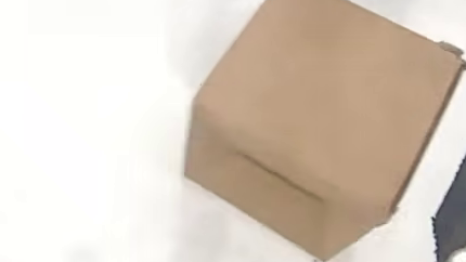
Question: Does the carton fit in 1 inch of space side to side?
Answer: no

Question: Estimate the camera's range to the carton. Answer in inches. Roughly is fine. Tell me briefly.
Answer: About 8 inches from the camera.

